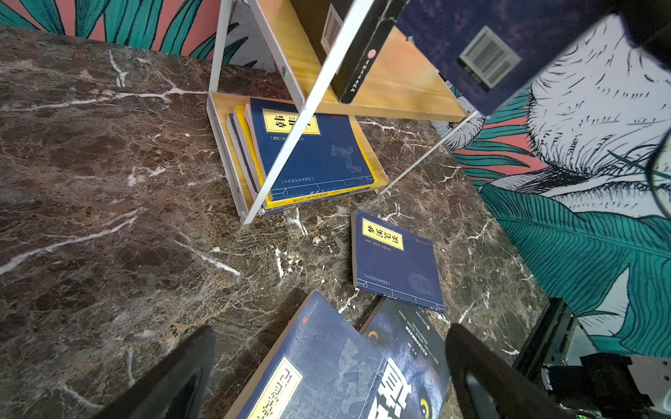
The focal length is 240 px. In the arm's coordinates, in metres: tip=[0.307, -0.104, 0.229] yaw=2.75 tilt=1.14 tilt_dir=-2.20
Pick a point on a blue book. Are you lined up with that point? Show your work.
Blue book: at (318, 376)
Going straight down, the gripper lands at: (235, 366)
Offset right in the image ≈ 0.086 m
Offset up in the image ≈ -0.009 m
Image right, in the arm's axes = (cos(yaw), sin(yaw)) = (cos(2.75), sin(2.75)) = (-0.924, 0.382)
Image up, in the arm's axes = (-sin(yaw), cos(yaw)) = (-0.382, -0.924)
Move = offset right · image right + offset up · image up = 0.086 · (-0.924, 0.382) + (-0.009) · (-0.382, -0.924) = (-0.076, 0.041) m
Target = tip + move = (0.307, -0.104) + (-0.076, 0.041) = (0.231, -0.063) m
Distance to move = √((-0.076)² + 0.041²) = 0.086 m
Lined up (within 0.02 m)? 0.086 ≥ 0.02, so no
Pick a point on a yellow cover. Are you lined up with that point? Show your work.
Yellow cover: at (271, 204)
Going straight down, the gripper lands at: (235, 366)
Offset right in the image ≈ 0.000 m
Offset up in the image ≈ 0.156 m
Image right, in the arm's axes = (cos(yaw), sin(yaw)) = (cos(2.75), sin(2.75)) = (-0.924, 0.382)
Image up, in the arm's axes = (-sin(yaw), cos(yaw)) = (-0.382, -0.924)
Move = offset right · image right + offset up · image up = 0.000 · (-0.924, 0.382) + 0.156 · (-0.382, -0.924) = (-0.060, -0.144) m
Target = tip + move = (0.307, -0.104) + (-0.060, -0.144) = (0.247, -0.248) m
Distance to move = √((-0.060)² + (-0.144)²) = 0.156 m
Lined up (within 0.02 m)? 0.156 ≥ 0.02, so no
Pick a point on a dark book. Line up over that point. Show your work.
Dark book: at (376, 31)
Going straight down, the gripper lands at: (235, 366)
Offset right in the image ≈ 0.013 m
Offset up in the image ≈ 0.161 m
Image right, in the arm's axes = (cos(yaw), sin(yaw)) = (cos(2.75), sin(2.75)) = (-0.924, 0.382)
Image up, in the arm's axes = (-sin(yaw), cos(yaw)) = (-0.382, -0.924)
Move = offset right · image right + offset up · image up = 0.013 · (-0.924, 0.382) + 0.161 · (-0.382, -0.924) = (-0.074, -0.144) m
Target = tip + move = (0.307, -0.104) + (-0.074, -0.144) = (0.233, -0.248) m
Distance to move = √((-0.074)² + (-0.144)²) = 0.162 m
Lined up before the move (within 0.02 m)? 0.162 ≥ 0.02, so no
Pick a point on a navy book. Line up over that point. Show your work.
Navy book: at (395, 268)
Going straight down, the gripper lands at: (235, 366)
Offset right in the image ≈ 0.225 m
Offset up in the image ≈ 0.129 m
Image right, in the arm's axes = (cos(yaw), sin(yaw)) = (cos(2.75), sin(2.75)) = (-0.924, 0.382)
Image up, in the arm's axes = (-sin(yaw), cos(yaw)) = (-0.382, -0.924)
Move = offset right · image right + offset up · image up = 0.225 · (-0.924, 0.382) + 0.129 · (-0.382, -0.924) = (-0.257, -0.033) m
Target = tip + move = (0.307, -0.104) + (-0.257, -0.033) = (0.050, -0.137) m
Distance to move = √((-0.257)² + (-0.033)²) = 0.259 m
Lined up before the move (within 0.02 m)? 0.259 ≥ 0.02, so no
